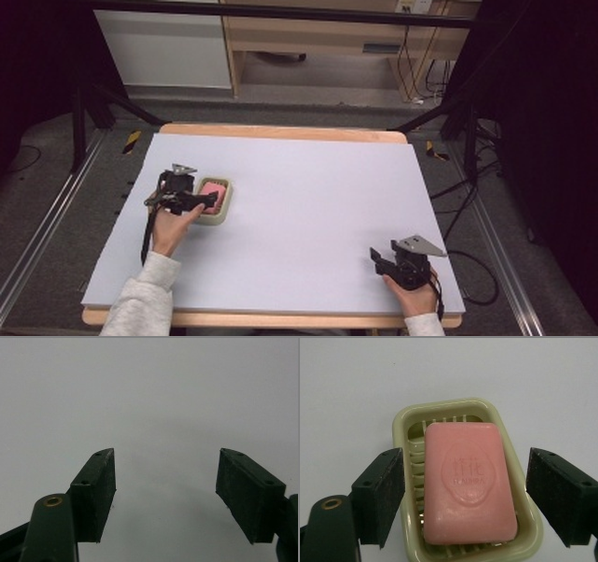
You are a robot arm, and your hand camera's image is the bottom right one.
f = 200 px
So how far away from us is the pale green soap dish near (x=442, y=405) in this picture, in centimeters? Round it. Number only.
16
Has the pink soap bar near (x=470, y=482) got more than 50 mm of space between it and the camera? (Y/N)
Y
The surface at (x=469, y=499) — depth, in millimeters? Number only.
116
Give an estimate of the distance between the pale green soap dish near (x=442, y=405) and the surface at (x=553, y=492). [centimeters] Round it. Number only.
11
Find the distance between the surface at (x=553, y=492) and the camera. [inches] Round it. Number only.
3
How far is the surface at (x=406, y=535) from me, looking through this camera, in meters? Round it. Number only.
0.12
